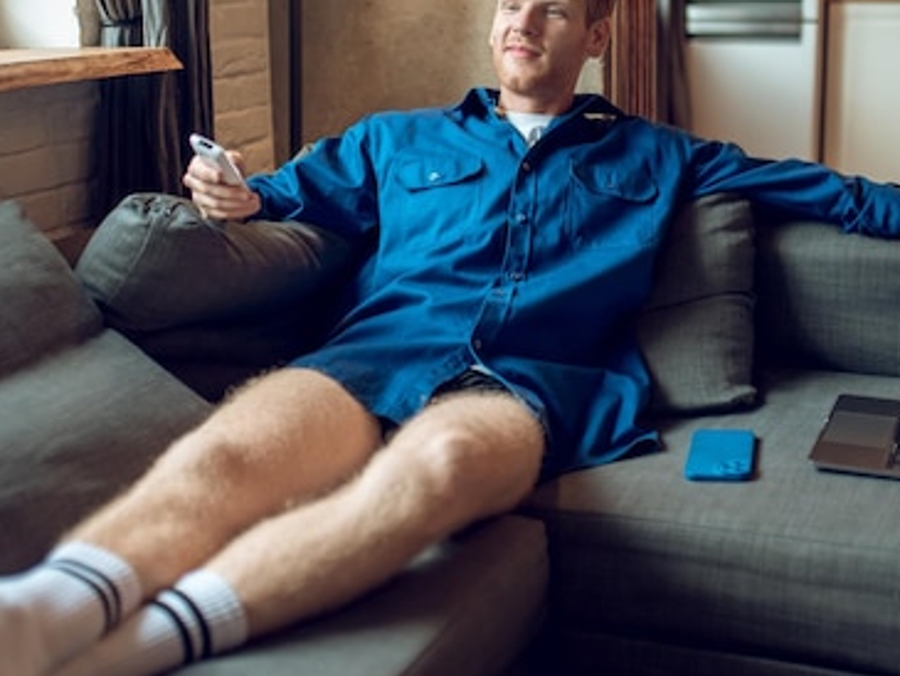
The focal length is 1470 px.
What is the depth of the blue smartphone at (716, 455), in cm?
197.5
